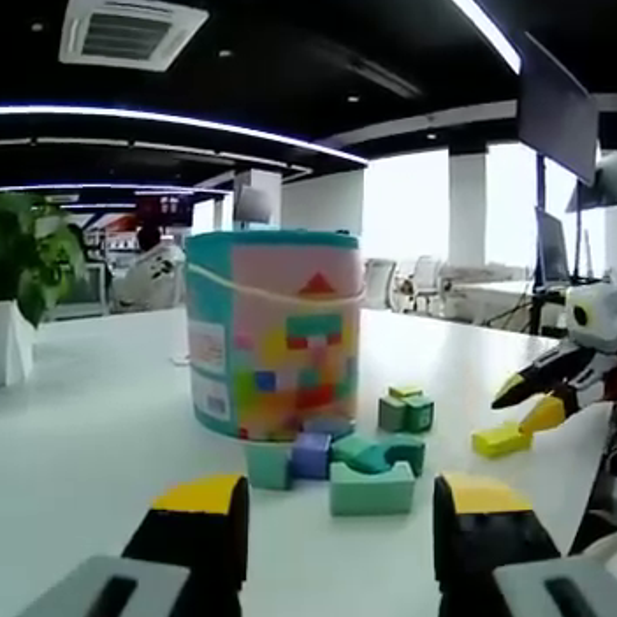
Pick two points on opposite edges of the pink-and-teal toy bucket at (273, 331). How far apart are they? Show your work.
Actual span ≈ 17.3 cm
Edges: (188, 334), (359, 334)
Span in pixels = 359 - 188 = 171 px
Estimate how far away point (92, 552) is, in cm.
16.8
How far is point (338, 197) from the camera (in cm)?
578.5
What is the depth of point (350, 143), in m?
5.19
